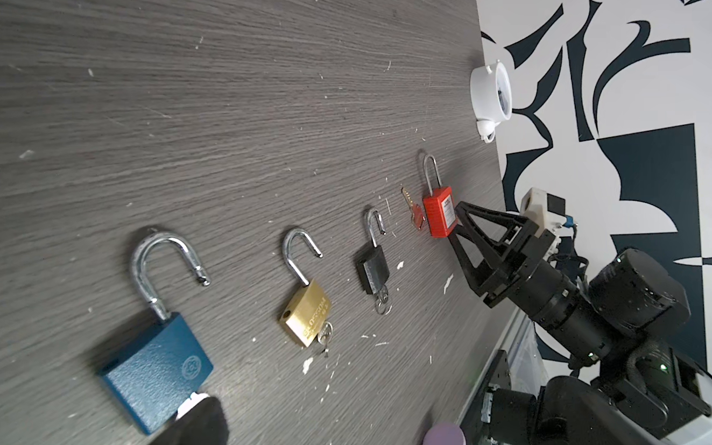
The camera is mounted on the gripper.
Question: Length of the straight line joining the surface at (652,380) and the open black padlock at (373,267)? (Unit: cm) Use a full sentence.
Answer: The real-world distance between the surface at (652,380) and the open black padlock at (373,267) is approximately 27.5 cm.

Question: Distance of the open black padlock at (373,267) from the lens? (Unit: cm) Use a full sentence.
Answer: The distance from the camera to the open black padlock at (373,267) is 31.0 cm.

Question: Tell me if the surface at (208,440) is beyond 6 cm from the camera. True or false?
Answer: True.

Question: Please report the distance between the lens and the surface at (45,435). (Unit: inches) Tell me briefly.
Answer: The surface at (45,435) sits 6.2 in from the camera.

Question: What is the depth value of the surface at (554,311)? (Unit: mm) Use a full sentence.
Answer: From the lens, the surface at (554,311) is about 351 mm away.

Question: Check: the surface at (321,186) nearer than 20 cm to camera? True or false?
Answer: False.

